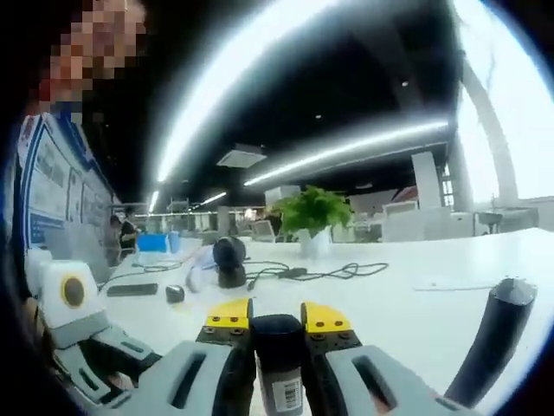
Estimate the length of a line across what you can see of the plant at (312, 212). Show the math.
True size ≈ 30.0 cm
Edges: (282, 228), (343, 197)
Size in the image = sqrt((343 - 282)^2 + (228 - 197)^2) = 68 px
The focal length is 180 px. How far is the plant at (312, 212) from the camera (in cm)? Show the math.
Distance = focal length * true size / size in the image = 180 * 30.0 / 68 = 79.4 cm
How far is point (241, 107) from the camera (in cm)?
243.2
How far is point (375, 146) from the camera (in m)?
3.78
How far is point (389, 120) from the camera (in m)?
2.77
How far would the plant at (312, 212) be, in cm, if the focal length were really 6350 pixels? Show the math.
Distance = focal length * true size / size in the image = 6350 * 30.0 / 68 = 2801.5 cm
